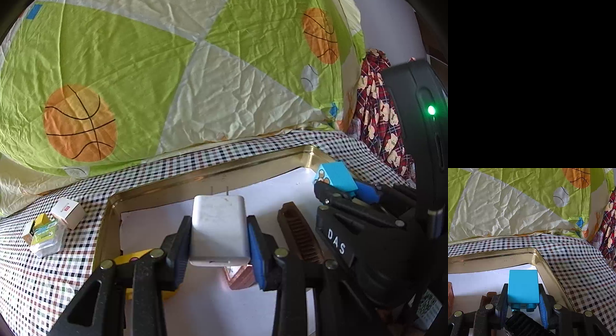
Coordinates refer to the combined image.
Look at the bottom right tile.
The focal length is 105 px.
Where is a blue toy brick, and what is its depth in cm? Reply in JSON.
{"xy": [523, 286], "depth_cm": 10.4}
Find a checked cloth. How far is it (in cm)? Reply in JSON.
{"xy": [580, 271], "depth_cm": 22.0}
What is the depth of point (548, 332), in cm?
8.0
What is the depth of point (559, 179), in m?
0.231
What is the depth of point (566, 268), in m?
0.229
